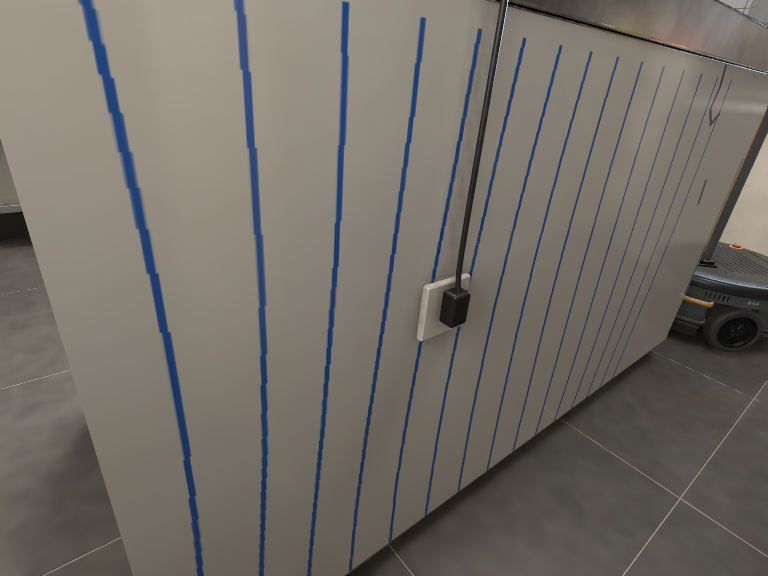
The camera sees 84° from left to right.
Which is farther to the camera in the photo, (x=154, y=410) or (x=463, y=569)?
(x=463, y=569)

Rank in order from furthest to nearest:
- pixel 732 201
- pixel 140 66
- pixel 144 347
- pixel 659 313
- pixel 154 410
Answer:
pixel 732 201, pixel 659 313, pixel 154 410, pixel 144 347, pixel 140 66

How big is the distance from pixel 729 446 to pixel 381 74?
51.85 inches

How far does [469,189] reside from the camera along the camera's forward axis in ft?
1.59

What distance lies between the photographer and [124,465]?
37.0 cm

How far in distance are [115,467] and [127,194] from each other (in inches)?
9.24

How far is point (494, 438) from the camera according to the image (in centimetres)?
86.2

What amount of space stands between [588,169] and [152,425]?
0.67 meters

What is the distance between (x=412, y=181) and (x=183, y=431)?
1.076 ft

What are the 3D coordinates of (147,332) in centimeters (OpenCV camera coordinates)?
(-18.5, 3.5, 33.6)

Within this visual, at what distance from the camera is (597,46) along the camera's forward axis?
0.56 metres

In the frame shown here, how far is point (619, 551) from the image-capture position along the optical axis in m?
0.84

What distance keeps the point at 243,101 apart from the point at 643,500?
1109mm

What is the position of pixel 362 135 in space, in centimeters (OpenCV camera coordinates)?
(-1.9, -13.8, 38.8)

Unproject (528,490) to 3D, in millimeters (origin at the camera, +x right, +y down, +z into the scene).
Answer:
(320, 448, 950)

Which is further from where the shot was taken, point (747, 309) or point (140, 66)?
point (747, 309)

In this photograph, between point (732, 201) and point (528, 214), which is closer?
point (528, 214)

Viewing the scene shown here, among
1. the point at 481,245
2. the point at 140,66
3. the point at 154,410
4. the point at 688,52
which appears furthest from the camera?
the point at 688,52

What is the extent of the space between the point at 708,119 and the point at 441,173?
2.604ft

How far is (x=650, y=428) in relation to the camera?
1159 mm

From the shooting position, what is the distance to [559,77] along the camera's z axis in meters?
0.53

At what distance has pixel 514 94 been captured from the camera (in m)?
0.49

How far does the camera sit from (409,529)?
2.777ft
